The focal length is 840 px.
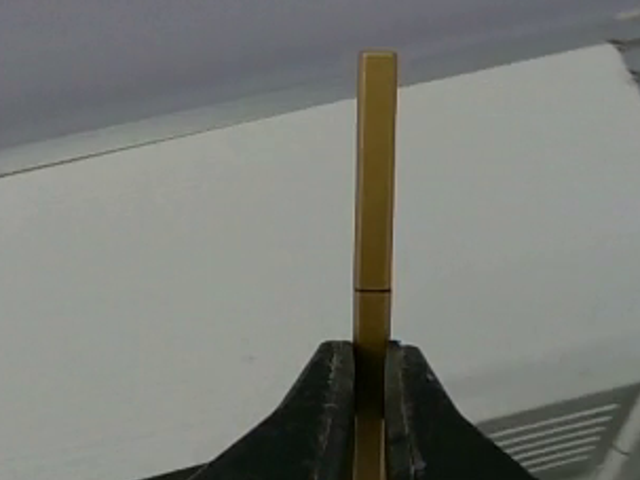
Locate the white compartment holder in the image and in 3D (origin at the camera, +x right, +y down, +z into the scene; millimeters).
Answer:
(588, 428), at (98, 69, 299)

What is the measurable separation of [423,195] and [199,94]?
0.558 ft

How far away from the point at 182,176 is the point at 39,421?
6.64 inches

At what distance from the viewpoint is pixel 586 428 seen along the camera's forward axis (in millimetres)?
299

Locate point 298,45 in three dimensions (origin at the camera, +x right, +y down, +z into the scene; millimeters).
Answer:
(-13, -126, 545)

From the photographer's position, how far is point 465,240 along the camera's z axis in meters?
0.478

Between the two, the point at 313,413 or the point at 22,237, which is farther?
the point at 22,237

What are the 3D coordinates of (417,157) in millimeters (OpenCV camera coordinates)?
(60, -51, 513)

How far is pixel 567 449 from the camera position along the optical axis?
309 millimetres

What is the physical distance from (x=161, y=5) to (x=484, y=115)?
0.208 m

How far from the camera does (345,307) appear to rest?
465 millimetres

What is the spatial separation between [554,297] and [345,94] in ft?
0.649

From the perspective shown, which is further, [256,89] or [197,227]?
[256,89]

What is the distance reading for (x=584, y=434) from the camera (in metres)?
0.302

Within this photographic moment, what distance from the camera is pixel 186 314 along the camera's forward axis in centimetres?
47.4

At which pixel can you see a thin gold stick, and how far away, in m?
(372, 210), 0.137 m

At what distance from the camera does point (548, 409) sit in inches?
11.46

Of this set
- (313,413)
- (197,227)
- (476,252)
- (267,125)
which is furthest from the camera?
(267,125)

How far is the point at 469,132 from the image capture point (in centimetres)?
52.0
